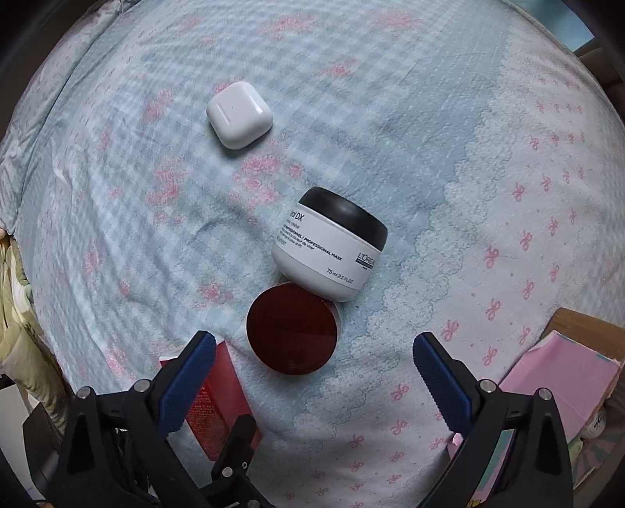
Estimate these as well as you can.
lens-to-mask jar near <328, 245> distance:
109 millimetres
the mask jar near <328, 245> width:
50 millimetres
